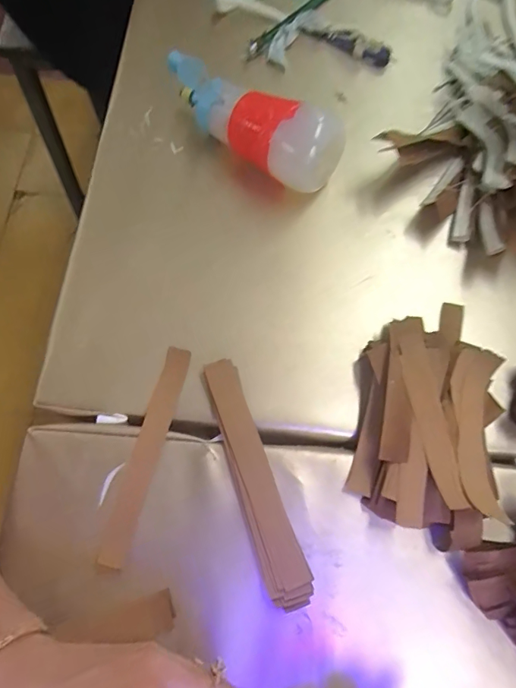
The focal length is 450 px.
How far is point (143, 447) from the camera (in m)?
0.34
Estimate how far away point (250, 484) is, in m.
0.32
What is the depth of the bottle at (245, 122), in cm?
38.7
